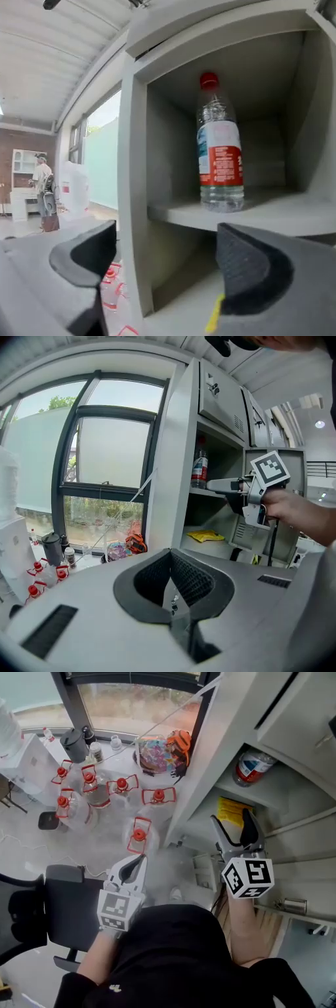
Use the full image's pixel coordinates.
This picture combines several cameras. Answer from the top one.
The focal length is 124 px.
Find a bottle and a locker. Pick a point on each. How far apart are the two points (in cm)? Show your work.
Bottle: at (220, 151), depth ≈ 15.5 cm
Locker: at (134, 201), depth ≈ 15.6 cm
Difference across the image ≈ 13.0 cm
Depth difference = 15.6 - 15.5 = 0.1 cm
Distance = √(difference across the image² + depth difference²) = √(13.0² + 0.1²) = 13.0 cm
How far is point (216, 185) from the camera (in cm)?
15.4
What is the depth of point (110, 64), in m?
1.314
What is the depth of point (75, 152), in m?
2.659
